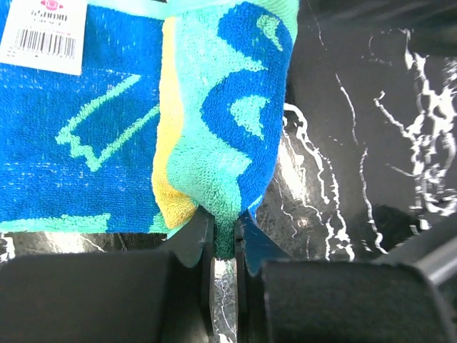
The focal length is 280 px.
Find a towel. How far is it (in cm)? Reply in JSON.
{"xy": [226, 57], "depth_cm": 14.1}
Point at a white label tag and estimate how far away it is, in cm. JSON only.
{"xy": [43, 33], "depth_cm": 13.9}
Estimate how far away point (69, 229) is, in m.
0.148
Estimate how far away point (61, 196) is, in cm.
14.6
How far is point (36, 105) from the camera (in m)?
0.141
